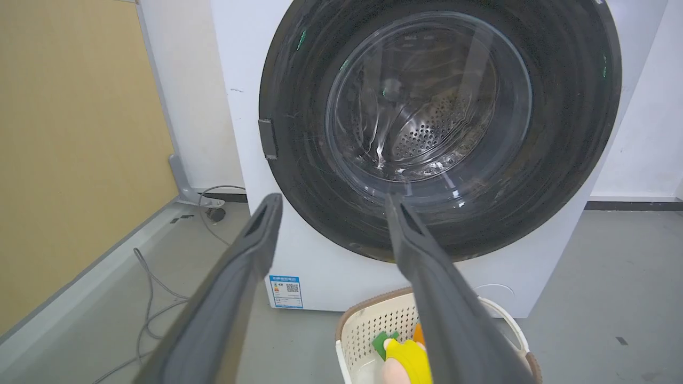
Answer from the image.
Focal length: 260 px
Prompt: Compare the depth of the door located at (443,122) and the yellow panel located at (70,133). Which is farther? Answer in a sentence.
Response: I'd go with the yellow panel.

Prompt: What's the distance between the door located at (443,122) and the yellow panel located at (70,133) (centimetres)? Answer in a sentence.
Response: It's about 90.6 centimetres.

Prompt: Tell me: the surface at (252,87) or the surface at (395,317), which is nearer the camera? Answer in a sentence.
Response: The surface at (252,87) is nearer the lens.

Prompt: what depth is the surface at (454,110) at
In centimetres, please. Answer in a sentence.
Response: Its depth is about 42.5 centimetres.

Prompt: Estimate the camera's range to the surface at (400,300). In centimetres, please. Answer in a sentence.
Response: I'd say 52.6 centimetres.

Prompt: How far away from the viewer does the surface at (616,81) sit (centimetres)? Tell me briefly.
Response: 30.1 centimetres or so.

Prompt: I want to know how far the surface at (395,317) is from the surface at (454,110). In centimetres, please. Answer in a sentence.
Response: It comes to 42.1 centimetres.

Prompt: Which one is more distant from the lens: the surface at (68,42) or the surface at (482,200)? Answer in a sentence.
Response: The surface at (68,42) is more distant.

